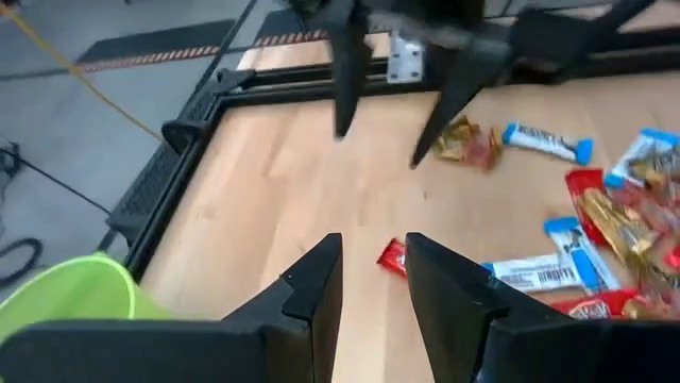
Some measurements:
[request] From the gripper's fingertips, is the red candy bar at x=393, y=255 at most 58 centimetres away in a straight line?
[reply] Yes.
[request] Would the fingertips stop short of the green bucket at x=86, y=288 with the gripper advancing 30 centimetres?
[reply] No.
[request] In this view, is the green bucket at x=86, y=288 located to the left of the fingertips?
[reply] Yes.
